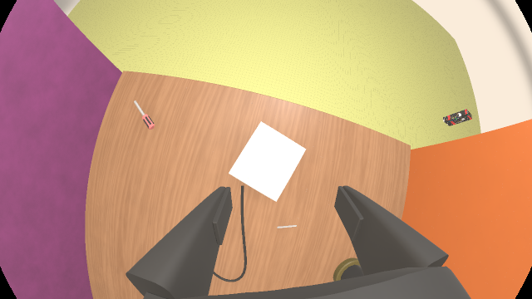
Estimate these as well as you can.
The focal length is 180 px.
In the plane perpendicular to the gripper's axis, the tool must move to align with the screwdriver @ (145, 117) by 0.30 m to the left and 0.02 m up.
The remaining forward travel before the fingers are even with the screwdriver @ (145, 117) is 0.27 m.
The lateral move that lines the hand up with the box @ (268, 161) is 0.01 m to the left.
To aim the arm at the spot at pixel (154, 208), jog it 0.27 m to the left and 0.18 m down.
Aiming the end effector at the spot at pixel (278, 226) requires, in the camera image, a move down.
